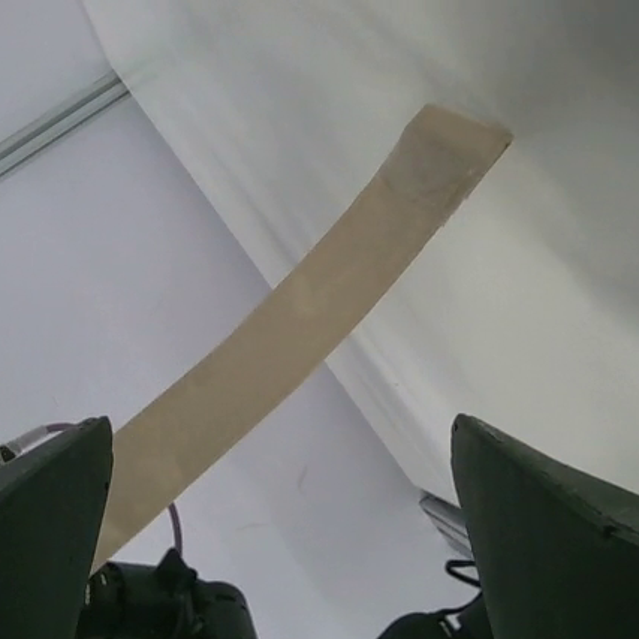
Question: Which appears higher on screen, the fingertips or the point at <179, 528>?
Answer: In the frame, the fingertips appear higher than the point at <179, 528>.

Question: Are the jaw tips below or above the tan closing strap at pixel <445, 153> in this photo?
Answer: The jaw tips appear below the tan closing strap at pixel <445, 153> in the photo.

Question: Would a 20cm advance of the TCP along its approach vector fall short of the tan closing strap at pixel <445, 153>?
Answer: No.

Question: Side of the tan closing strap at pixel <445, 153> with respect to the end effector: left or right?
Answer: It's right for the tan closing strap at pixel <445, 153>.

